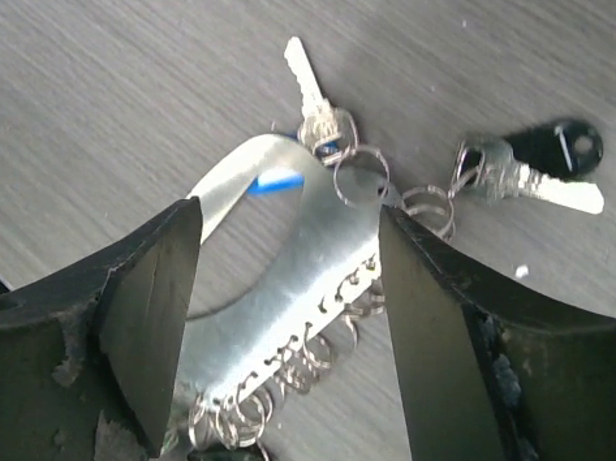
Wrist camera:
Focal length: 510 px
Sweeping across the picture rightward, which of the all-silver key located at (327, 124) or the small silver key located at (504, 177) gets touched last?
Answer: the small silver key
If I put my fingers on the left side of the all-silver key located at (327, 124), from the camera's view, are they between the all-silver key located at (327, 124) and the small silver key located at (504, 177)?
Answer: no
